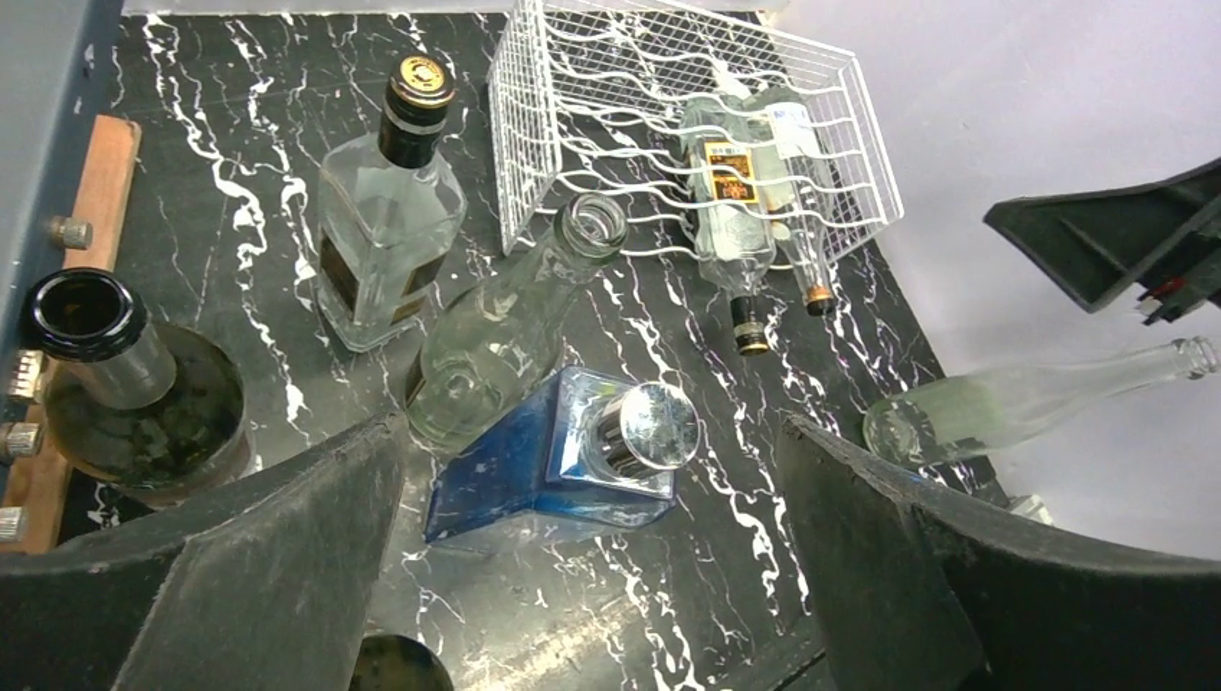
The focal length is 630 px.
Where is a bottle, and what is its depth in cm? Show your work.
Position in the image: (392, 200)
Edge pixels: (318, 199), (466, 208)
Size in the image = √((466 − 318)² + (208 − 199)²) = 148 px
Physical size ≈ 8.3 cm
Distance from the camera = focal length × physical size / size in the image = 630 × 8.3 / 148 = 35.3 cm
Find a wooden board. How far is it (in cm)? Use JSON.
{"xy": [39, 474], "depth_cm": 38.2}
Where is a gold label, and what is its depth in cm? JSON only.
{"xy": [421, 72], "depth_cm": 27.4}
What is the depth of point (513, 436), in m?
0.302
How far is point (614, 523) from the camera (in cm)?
27.4
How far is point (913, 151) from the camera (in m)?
0.782
